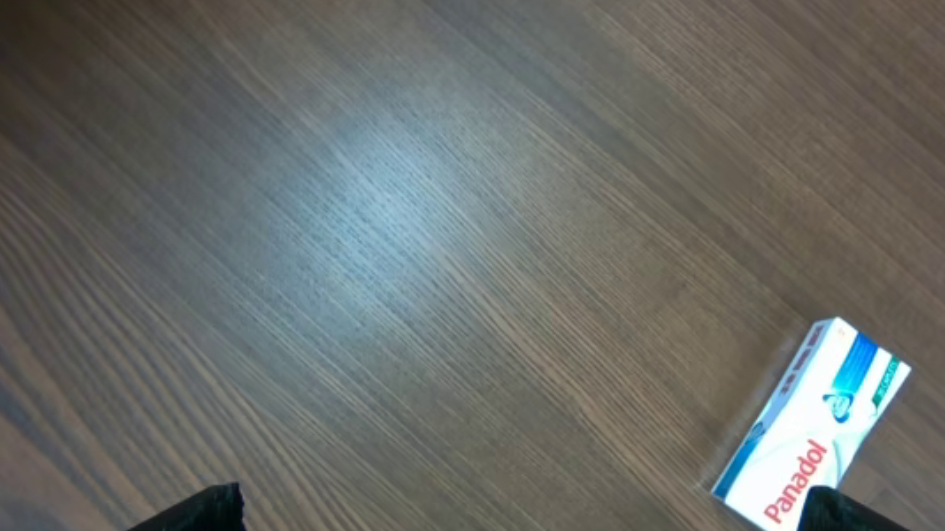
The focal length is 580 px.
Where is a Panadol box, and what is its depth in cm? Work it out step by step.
Location: (816, 429)
Endpoints: (751, 521), (868, 338)
Size in pixels = √((868 - 751)² + (521 - 338)²) = 217 px
Real size ≈ 12.0 cm
Distance from the camera = focal length × real size / size in pixels = 580 × 12.0 / 217 = 32.1 cm
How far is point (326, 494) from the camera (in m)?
0.306
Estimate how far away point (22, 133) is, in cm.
32.2
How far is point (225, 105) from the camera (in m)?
0.333
